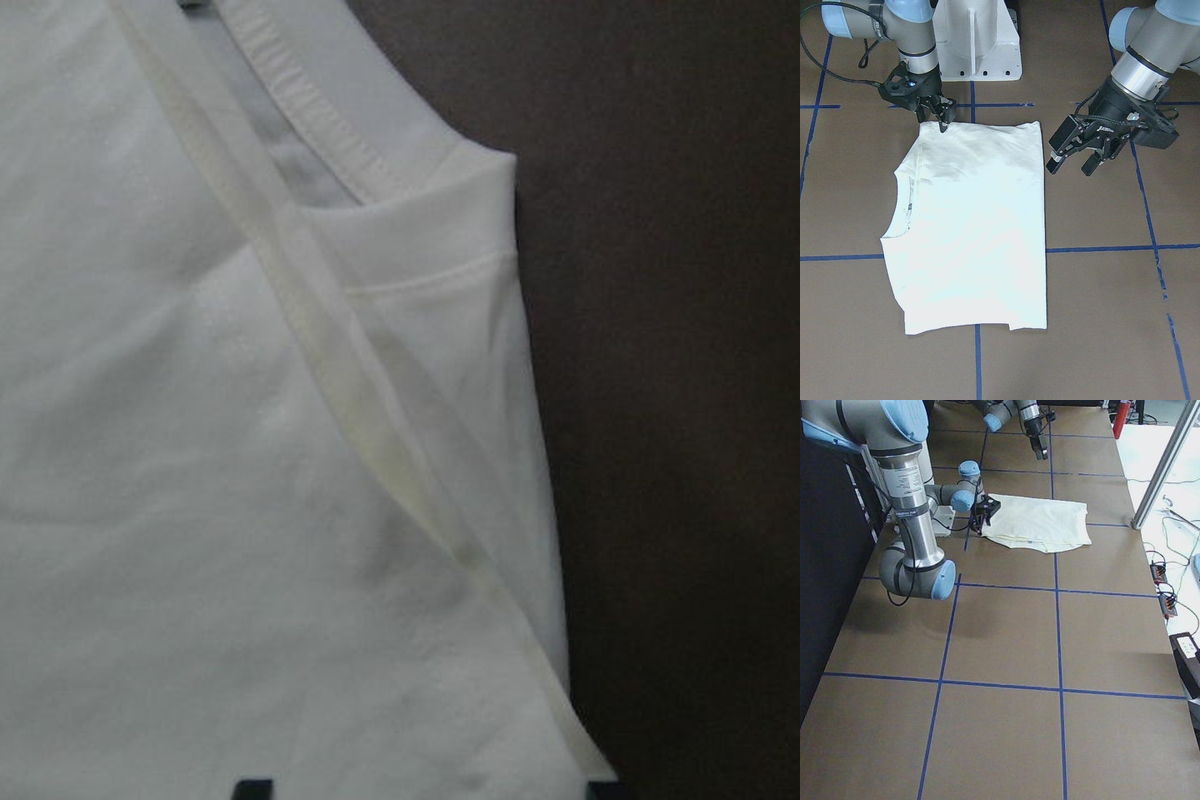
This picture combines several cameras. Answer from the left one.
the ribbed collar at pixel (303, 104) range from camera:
20.3 cm.
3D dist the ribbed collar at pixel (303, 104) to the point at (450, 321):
7.0 cm.
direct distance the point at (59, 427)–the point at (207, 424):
3.9 cm.
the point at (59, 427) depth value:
19.8 cm.
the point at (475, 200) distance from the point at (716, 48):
7.0 cm.
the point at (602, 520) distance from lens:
18.6 cm.
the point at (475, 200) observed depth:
19.5 cm.
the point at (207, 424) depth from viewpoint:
19.8 cm.
